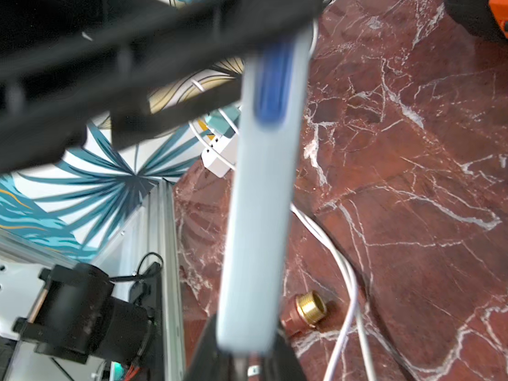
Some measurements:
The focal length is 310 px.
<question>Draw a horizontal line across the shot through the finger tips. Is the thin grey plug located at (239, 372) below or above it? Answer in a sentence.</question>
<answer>The thin grey plug located at (239, 372) appears below the finger tips in the shot.</answer>
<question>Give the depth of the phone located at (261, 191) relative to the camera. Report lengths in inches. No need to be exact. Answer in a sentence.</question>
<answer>The distance between the lens and the phone located at (261, 191) is 2 inches.</answer>
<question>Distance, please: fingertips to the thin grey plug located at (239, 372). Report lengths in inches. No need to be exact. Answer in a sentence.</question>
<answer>From the fingertips, the distance to the thin grey plug located at (239, 372) comes to 1 inch.</answer>
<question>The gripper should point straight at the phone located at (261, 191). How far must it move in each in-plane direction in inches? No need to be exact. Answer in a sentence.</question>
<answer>Along its own axes, the gripper should go toward the phone located at (261, 191) by 0 inches right and 2 inches up.</answer>
